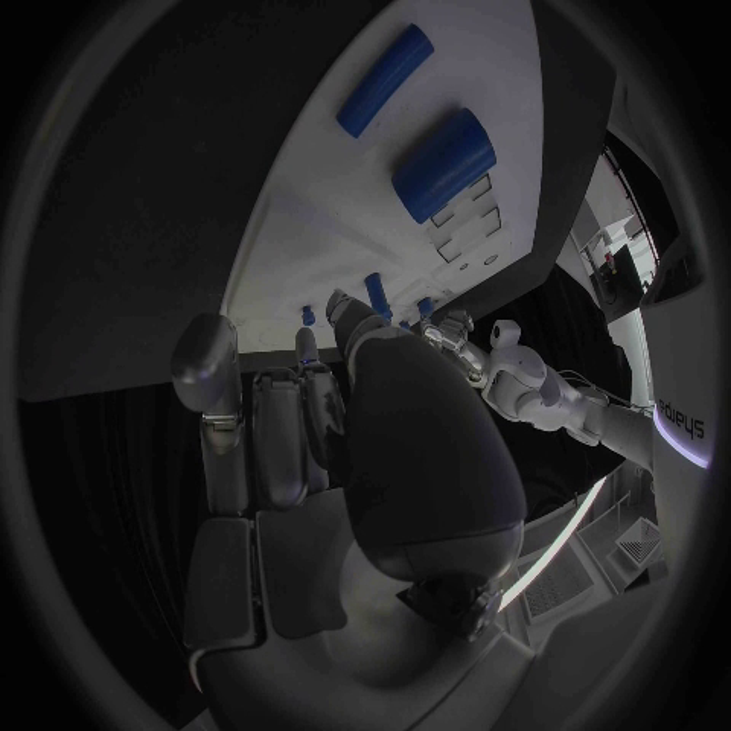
Ranking the surface at <448, 153> and the surface at <492, 253> by distance from the camera, which comes out farther? -> the surface at <492, 253>
Give the 3D distance separating the surface at <448, 153> and the surface at <421, 171>. -> 0.017m
the surface at <335, 213> further from lens than the surface at <325, 166>
Yes or no? -> yes
Looking at this photo, what's the depth of the surface at <521, 230>? -> 0.204m
